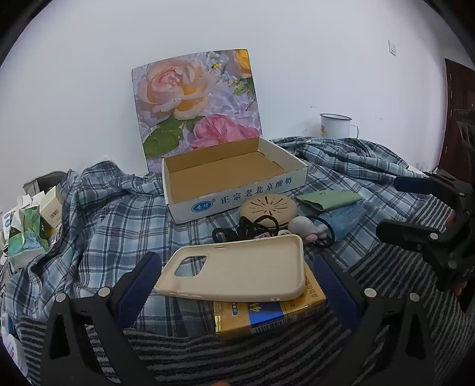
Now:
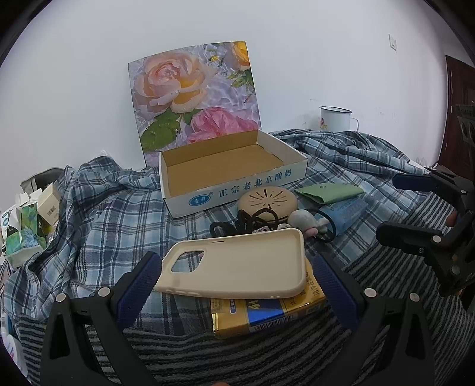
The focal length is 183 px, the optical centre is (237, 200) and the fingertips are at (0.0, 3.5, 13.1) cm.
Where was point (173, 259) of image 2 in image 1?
[176, 264]
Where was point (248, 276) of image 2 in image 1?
[250, 281]
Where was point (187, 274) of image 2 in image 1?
[189, 278]
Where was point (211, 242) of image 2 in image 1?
[213, 247]
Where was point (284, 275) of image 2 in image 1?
[284, 279]
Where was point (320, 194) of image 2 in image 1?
[320, 201]
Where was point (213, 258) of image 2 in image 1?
[216, 263]
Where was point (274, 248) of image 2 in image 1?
[275, 254]
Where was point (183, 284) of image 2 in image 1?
[185, 288]
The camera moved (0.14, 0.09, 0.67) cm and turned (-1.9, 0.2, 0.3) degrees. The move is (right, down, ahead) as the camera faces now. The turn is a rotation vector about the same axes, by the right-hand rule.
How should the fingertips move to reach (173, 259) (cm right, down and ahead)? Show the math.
Same point in image 1: (176, 264)
Lens distortion: small
Corrected for the turn = (176, 264) rotated by (1.9, -0.2, -0.3) degrees = (176, 258)
Shift in x = 176 − 173 = 3 px, too small to triangulate
Depth ≈ 19.5 cm
Right of the camera ≈ -7.5 cm
Down from the camera ≈ 6.9 cm
Offset = (right, down, depth) − fingertips = (-7.5, 6.9, 19.5) − (0.0, 3.5, 13.1) = (-7.5, 3.4, 6.4) cm
Between the fingers? no
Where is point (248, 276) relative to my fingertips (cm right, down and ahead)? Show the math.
Same point in image 1: (250, 281)
Lens distortion: small
Corrected for the turn = (250, 281) rotated by (1.9, -0.2, -0.3) degrees = (250, 274)
Shift in x = 250 − 248 = 2 px, too small to triangulate
Depth ≈ 13.4 cm
Right of the camera ≈ 0.9 cm
Down from the camera ≈ 6.0 cm
Offset = (right, down, depth) − fingertips = (0.9, 6.0, 13.4) − (0.0, 3.5, 13.1) = (0.9, 2.5, 0.3) cm
Between the fingers? no
